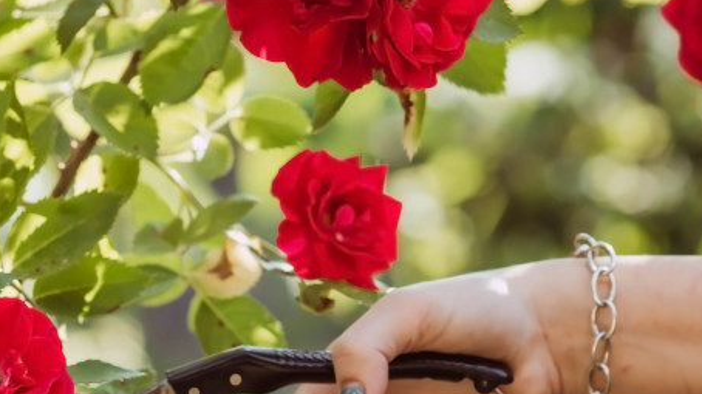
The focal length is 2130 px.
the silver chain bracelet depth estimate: 36.1 inches.
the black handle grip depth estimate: 32.2 inches.
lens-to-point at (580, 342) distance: 36.1 inches.
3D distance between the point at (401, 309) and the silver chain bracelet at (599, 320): 4.7 inches.
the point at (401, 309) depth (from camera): 33.2 inches.
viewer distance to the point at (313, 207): 33.4 inches.
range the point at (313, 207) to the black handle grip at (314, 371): 2.8 inches.
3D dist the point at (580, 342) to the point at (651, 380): 1.5 inches.
